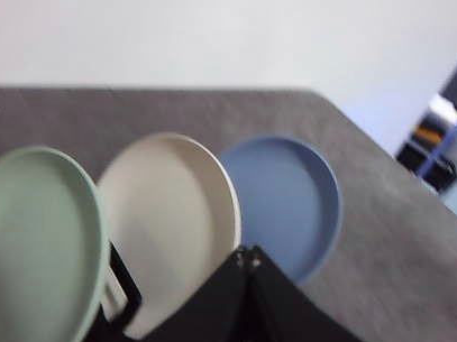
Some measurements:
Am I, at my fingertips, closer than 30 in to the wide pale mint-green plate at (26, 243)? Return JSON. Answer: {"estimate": true}
